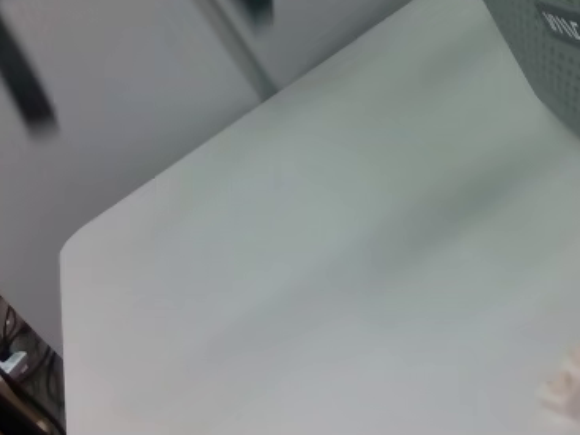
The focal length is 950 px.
Work out whether the surface at (x=403, y=230) or the surface at (x=46, y=315) is the more distant one.
the surface at (x=46, y=315)
please estimate depth for the surface at (x=387, y=310)
Give it in cm.
50.7cm
Which lies at a shorter distance from the camera: the surface at (x=81, y=182) or the surface at (x=557, y=241)?
the surface at (x=557, y=241)
How far is the surface at (x=387, y=310) to the surface at (x=64, y=132)? Give it in cm.
42.5cm
Tell me the distance from the viewpoint to the surface at (x=15, y=152). Give it in cm.
83.4cm
Depth reading at the surface at (x=64, y=132)? Give it in cm.
83.3cm
